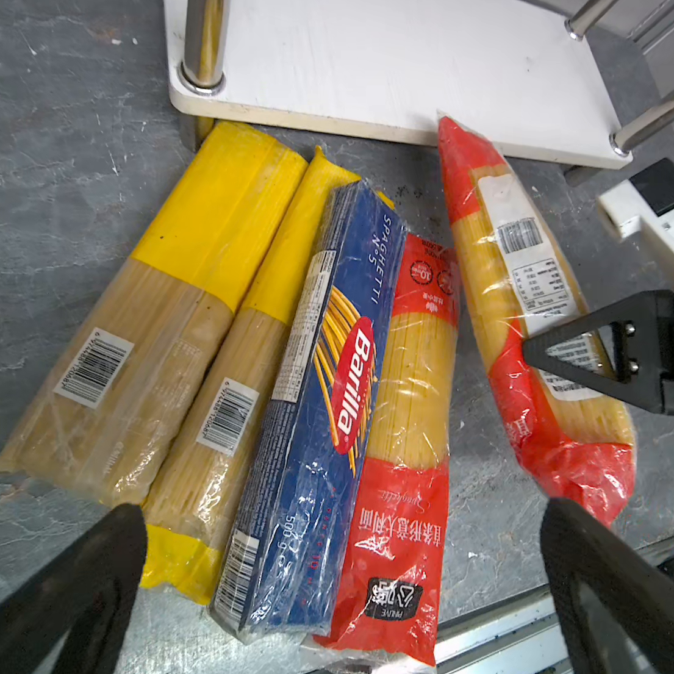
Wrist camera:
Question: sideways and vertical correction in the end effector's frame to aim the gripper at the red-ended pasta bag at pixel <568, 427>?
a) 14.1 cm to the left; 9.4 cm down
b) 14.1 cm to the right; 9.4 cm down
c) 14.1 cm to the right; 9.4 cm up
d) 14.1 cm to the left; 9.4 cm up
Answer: b) 14.1 cm to the right; 9.4 cm down

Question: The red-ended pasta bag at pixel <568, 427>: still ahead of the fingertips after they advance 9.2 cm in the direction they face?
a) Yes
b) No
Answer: a) Yes

